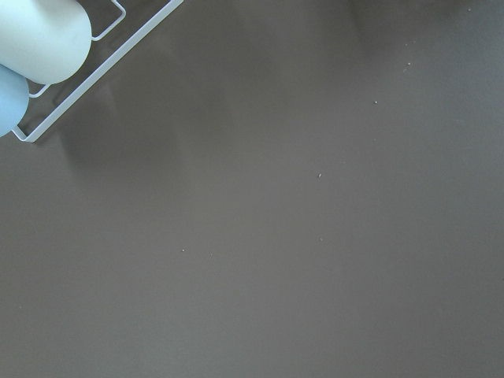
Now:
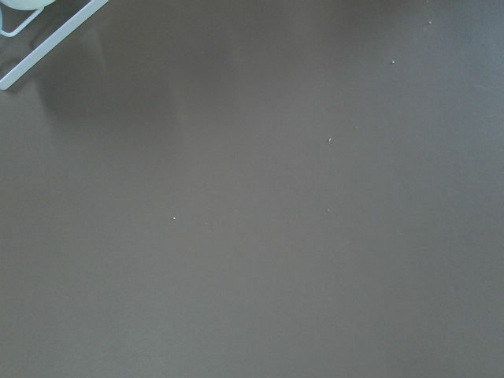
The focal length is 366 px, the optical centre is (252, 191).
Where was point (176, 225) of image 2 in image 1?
[184, 256]
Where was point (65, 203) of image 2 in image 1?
[88, 239]
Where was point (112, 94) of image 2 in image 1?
[125, 142]
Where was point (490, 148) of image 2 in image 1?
[471, 177]
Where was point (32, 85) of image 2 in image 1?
[57, 137]
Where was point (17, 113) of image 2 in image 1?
[44, 161]
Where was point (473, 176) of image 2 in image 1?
[456, 203]
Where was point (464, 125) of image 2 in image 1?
[445, 157]
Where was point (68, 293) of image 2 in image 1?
[93, 318]
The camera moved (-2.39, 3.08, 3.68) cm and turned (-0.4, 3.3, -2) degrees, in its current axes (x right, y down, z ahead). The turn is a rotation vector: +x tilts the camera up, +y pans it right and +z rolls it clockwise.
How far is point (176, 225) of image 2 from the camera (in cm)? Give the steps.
Match in image 1: (184, 256)
Lens distortion: small
Without the rotation = (184, 256) rotated by (0.4, -3.3, 2) degrees = (160, 251)
Shift in y = 251 - 225 = 26 px
Pixels from centre = 251 - 191 = 60 px
Depth = (focal length · move down - pixels from centre · move ahead) / shift = (366 · 3.08 - 60 · 3.68) / 26 = (1127.28 - 220.8) / 26 = 906.48 / 26 = 34.9 cm
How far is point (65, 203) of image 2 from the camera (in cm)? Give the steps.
Match in image 1: (88, 239)
Lens distortion: small
Without the rotation = (88, 239) rotated by (0.4, -3.3, 2) degrees = (61, 231)
Shift in y = 231 - 203 = 28 px
Pixels from centre = 231 - 191 = 40 px
Depth = (focal length · move down - pixels from centre · move ahead) / shift = (366 · 3.08 - 40 · 3.68) / 28 = (1127.28 - 147.2) / 28 = 980.08 / 28 = 35.0 cm
